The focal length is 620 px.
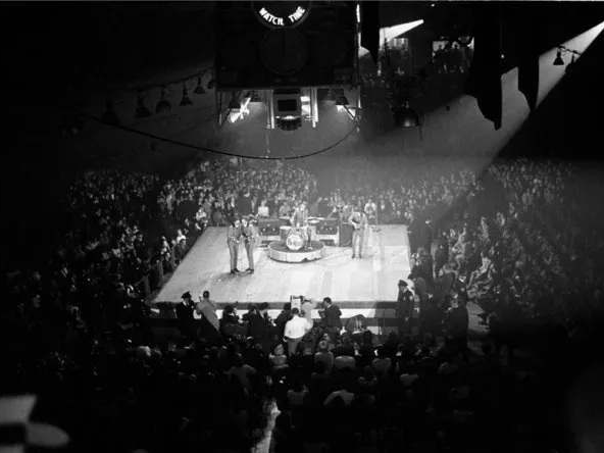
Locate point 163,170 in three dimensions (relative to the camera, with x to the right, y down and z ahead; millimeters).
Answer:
(-4423, -1779, 19910)

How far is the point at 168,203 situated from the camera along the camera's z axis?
1647cm

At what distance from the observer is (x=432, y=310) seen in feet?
30.4

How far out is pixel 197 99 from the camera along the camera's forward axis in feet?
66.1

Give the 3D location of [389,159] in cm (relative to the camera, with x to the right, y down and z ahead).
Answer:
(315, -241, 2245)

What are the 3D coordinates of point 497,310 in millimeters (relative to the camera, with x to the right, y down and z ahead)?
(2784, 1199, 8865)

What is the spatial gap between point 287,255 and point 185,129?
8439 millimetres

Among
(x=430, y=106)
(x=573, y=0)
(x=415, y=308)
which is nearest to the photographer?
(x=573, y=0)

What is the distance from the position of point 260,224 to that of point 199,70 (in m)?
5.42

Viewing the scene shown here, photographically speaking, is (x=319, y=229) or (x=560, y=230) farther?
(x=319, y=229)

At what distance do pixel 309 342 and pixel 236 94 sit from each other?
7459mm

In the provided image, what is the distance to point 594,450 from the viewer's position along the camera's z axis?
668cm

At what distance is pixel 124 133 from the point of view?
18098 mm

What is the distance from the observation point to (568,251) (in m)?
10.4

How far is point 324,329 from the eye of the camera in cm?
803

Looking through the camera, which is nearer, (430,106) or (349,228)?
(349,228)

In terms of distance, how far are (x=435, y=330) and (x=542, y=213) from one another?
4911mm

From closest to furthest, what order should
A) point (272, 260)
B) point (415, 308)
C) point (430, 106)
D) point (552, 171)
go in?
point (415, 308)
point (272, 260)
point (552, 171)
point (430, 106)

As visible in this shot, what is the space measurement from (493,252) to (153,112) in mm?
12002

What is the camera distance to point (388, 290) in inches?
458

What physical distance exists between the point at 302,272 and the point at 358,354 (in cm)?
531

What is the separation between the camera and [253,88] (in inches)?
285

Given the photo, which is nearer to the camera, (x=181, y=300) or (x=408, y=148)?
(x=181, y=300)
